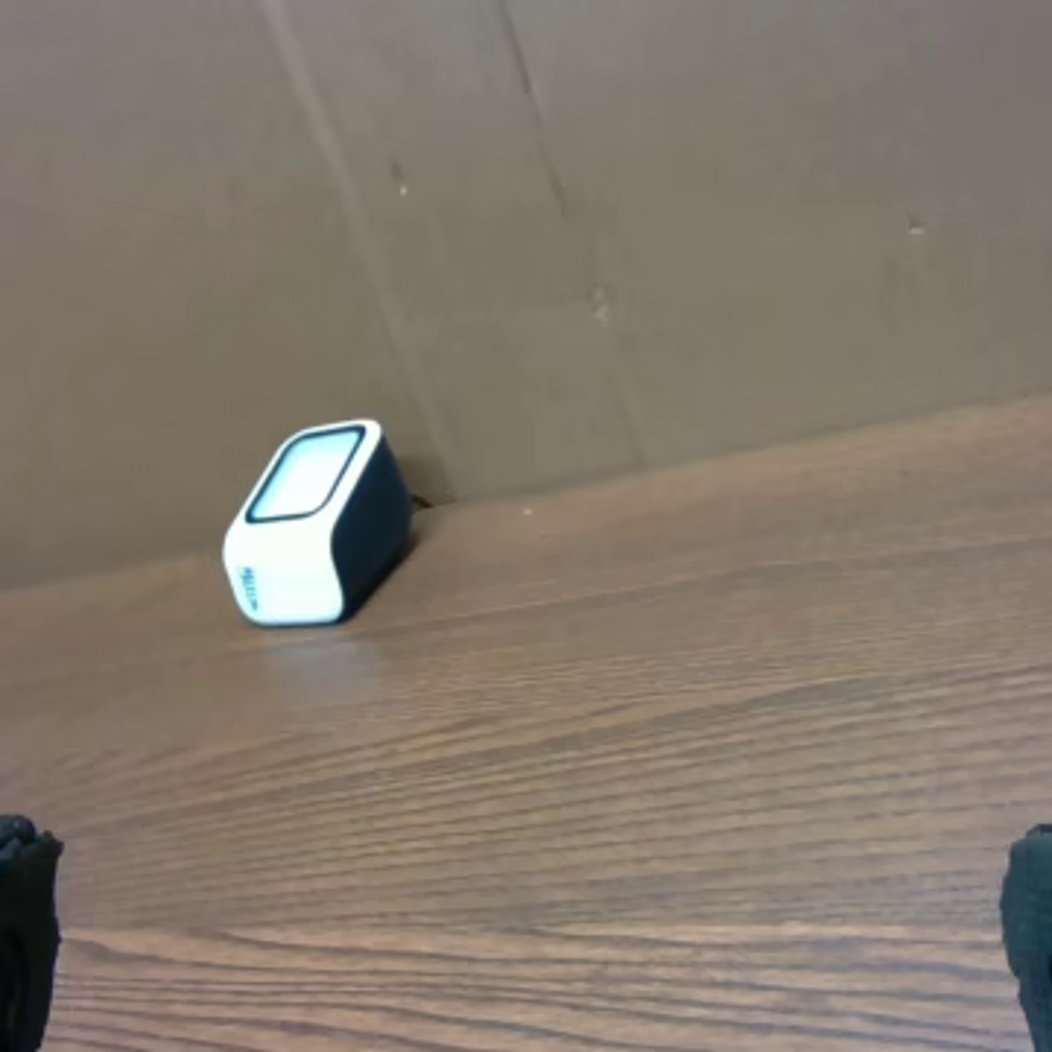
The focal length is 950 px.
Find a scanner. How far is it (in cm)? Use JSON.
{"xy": [319, 527], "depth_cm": 57.2}
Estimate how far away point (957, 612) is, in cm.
41.0
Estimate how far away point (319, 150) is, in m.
0.611
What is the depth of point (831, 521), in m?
0.513
